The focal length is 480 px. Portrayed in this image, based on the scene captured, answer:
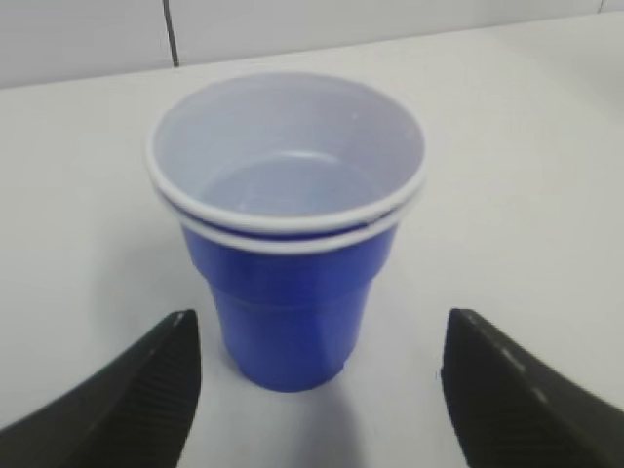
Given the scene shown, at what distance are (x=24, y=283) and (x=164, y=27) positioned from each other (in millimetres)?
207

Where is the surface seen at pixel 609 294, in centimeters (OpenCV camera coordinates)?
(11.7, 3.0, 19.0)

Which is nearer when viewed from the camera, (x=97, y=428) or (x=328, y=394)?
(x=97, y=428)

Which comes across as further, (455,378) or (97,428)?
(455,378)

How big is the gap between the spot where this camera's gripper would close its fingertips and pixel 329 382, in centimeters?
4.7

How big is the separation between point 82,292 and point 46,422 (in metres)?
0.13

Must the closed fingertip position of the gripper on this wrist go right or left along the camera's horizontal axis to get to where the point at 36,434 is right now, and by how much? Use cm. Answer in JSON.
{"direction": "left", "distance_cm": 4.2}

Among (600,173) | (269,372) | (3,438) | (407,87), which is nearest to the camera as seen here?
(3,438)

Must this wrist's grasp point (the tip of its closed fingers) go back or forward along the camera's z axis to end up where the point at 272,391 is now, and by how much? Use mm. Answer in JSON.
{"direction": "forward", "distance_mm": 39}

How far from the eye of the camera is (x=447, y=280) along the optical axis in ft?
0.64

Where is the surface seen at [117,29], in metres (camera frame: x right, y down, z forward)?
(-0.128, -0.124, 0.317)

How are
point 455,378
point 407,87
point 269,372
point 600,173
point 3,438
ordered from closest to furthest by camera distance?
point 3,438, point 455,378, point 269,372, point 600,173, point 407,87

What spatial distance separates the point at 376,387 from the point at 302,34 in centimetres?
28.5

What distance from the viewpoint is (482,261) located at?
0.20 m

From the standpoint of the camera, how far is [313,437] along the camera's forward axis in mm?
147

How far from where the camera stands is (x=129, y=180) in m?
0.24

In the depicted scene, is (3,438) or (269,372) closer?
(3,438)

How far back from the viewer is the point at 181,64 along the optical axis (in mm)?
347

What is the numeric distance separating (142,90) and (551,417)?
11.86 inches

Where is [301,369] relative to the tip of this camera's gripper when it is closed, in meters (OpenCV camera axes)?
(-0.006, 0.011, 0.029)

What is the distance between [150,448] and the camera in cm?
8.9

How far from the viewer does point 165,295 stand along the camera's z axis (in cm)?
18.7

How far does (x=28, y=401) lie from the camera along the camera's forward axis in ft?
0.51

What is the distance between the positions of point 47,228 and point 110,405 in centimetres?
16.3

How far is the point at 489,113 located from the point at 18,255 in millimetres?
262

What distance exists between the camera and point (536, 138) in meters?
0.27

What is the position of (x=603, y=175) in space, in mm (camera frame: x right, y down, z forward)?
(149, -22, 248)
